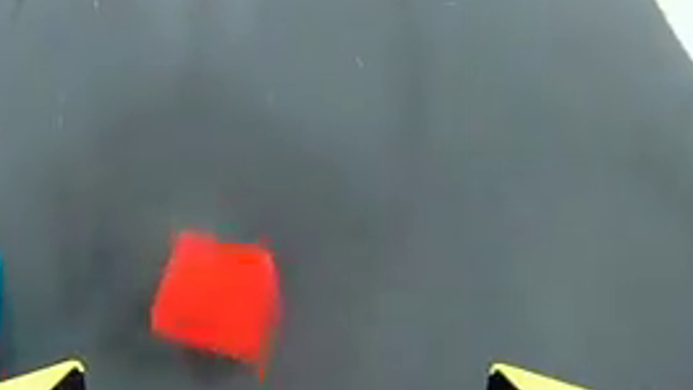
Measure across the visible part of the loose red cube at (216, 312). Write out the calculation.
Physical span ~ 3.4 cm
Edge pixels: (203, 351), (241, 245)
Span in pixels = sqrt((241 - 203)**2 + (351 - 245)**2) = 113 px
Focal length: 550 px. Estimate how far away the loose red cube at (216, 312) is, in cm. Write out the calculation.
Depth = focal length * physical span / span in pixels = 550 * 3.4 / 113 = 16.5 cm
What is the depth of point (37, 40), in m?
0.255
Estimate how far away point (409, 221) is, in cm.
19.7
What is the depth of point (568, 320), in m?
0.175
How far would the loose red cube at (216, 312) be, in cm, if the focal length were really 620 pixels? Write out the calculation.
Depth = focal length * physical span / span in pixels = 620 * 3.4 / 113 = 18.7 cm
